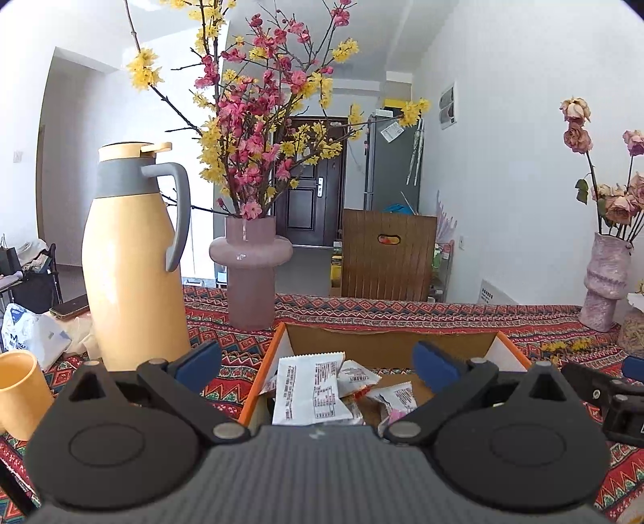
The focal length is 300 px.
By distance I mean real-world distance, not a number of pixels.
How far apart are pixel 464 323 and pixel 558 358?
22.6cm

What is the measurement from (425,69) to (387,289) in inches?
103.06

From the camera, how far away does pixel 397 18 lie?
6.240ft

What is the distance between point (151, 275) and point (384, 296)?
3.481 ft

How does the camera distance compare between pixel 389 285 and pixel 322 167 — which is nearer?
pixel 389 285

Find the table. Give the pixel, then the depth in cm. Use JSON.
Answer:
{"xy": [443, 319], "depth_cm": 60.2}

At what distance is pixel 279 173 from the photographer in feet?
1.463

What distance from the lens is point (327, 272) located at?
357.9cm

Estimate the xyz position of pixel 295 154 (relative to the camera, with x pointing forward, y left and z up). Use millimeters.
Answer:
(488, 38, 196)

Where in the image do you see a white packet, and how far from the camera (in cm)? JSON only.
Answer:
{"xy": [308, 387], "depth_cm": 23.9}

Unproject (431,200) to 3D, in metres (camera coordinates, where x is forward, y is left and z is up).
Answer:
(2.529, -1.024, 0.610)

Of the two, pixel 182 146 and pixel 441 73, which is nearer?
pixel 441 73

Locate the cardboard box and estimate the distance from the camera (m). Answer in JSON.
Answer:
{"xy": [387, 343], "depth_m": 0.404}

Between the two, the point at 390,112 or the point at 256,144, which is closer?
the point at 256,144

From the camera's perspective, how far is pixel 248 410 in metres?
0.232

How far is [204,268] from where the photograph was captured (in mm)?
2836

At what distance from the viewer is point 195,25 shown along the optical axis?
2.044 meters

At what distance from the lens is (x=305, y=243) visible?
4.883 m

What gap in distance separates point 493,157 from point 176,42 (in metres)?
2.970

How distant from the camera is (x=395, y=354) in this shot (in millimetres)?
408
